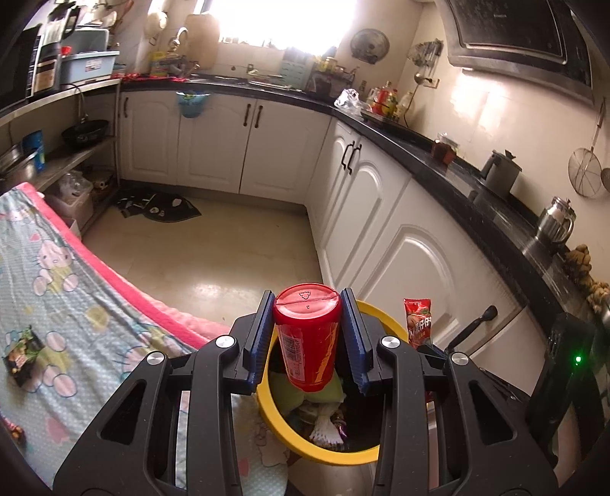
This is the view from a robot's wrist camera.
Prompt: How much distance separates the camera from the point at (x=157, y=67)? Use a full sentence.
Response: The distance between the lens and the point at (x=157, y=67) is 106.9 centimeters.

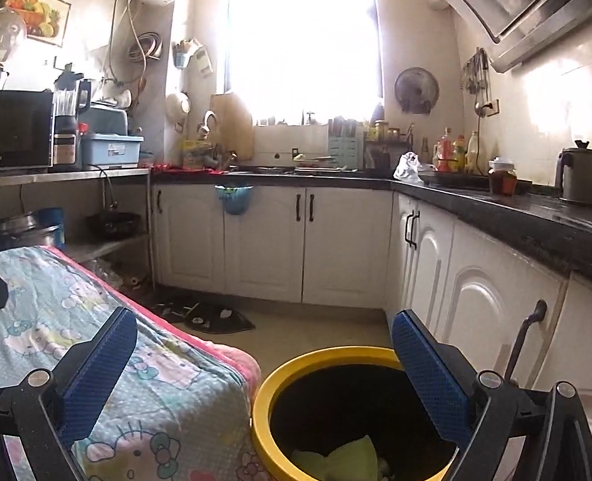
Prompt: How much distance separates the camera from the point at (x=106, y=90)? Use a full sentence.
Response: The distance between the lens and the point at (x=106, y=90) is 151.4 centimeters.

